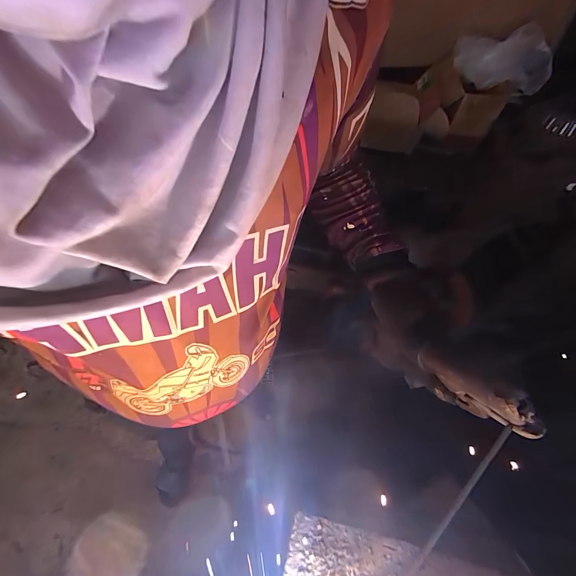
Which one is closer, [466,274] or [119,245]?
[119,245]

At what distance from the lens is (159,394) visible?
0.273 metres

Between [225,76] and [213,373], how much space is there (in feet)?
0.768

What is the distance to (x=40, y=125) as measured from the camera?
0.115 meters

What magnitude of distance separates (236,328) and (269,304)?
0.042m

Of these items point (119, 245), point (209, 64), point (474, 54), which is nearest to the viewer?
point (209, 64)

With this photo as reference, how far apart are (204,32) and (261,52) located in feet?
0.088

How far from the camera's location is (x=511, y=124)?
0.686 m

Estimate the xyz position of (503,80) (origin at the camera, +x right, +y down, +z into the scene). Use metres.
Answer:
(0.511, -0.492, 0.704)

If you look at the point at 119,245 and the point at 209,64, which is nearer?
the point at 209,64

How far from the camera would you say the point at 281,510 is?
0.954m

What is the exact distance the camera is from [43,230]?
130 mm

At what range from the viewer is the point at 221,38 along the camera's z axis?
139mm

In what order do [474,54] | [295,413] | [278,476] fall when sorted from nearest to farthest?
[474,54], [278,476], [295,413]

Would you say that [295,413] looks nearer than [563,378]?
No

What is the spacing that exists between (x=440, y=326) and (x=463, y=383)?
0.100 m

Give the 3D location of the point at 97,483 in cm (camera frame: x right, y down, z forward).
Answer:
(-66.7, 68.6, 104.0)

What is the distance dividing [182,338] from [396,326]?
0.251m

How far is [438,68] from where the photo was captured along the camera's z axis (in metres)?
0.787

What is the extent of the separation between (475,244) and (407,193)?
335mm

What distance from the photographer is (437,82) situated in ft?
2.569

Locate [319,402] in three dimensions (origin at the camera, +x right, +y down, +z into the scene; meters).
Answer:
(0.120, 0.442, 1.147)

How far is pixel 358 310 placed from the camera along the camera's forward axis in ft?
3.802
